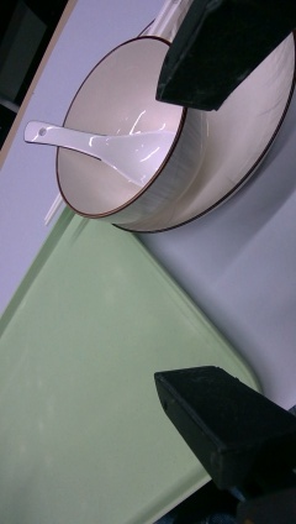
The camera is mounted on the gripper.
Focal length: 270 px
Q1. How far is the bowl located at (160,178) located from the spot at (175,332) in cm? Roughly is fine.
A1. about 11 cm

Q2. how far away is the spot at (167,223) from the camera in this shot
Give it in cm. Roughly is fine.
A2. about 19 cm

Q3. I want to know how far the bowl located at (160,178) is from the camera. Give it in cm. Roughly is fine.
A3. about 14 cm

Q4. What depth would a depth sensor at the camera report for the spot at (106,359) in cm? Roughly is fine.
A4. about 24 cm

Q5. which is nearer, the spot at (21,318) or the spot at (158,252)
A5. the spot at (158,252)

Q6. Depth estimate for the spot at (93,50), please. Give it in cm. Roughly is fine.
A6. about 33 cm

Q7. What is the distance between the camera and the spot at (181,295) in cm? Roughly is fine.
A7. about 19 cm

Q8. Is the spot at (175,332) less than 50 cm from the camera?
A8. yes

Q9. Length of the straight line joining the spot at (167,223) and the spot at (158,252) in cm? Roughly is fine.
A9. about 4 cm

